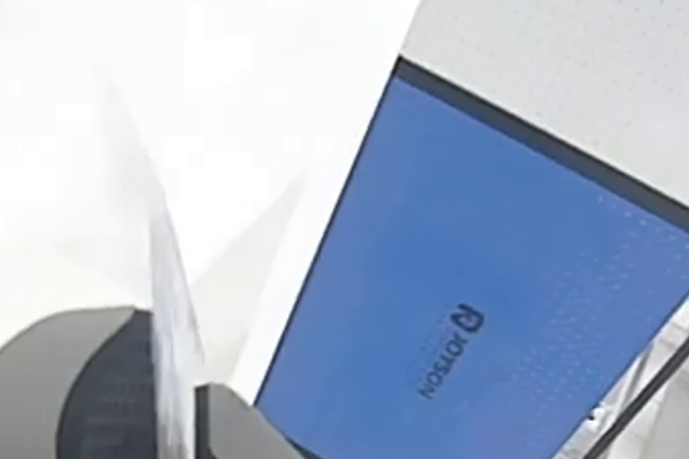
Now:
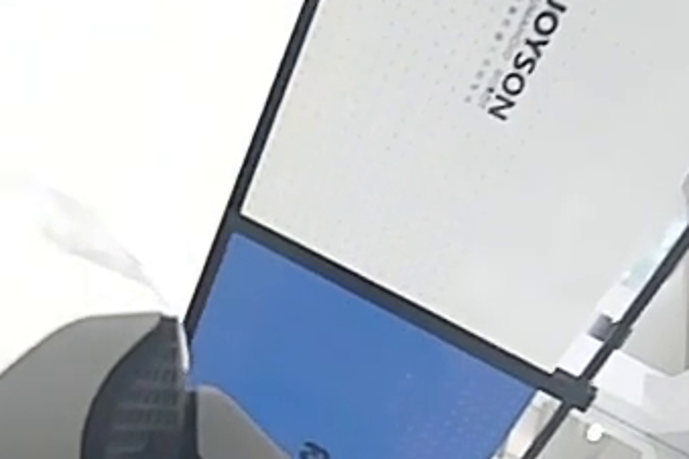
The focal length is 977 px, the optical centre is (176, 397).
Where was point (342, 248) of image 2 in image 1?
[513, 95]
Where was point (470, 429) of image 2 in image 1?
[640, 294]
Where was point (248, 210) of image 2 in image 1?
[415, 55]
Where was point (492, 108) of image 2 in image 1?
out of view
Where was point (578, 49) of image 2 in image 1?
out of view
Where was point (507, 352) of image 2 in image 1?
out of view
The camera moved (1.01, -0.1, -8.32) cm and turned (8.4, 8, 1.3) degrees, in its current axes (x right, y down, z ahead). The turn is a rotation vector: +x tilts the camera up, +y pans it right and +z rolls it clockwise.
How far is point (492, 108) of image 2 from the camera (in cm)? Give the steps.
In image 1: out of view, so can't triangulate
Depth ~ 225.7 cm
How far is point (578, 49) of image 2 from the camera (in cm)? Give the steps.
In image 1: out of view, so can't triangulate
Depth ~ 212.3 cm
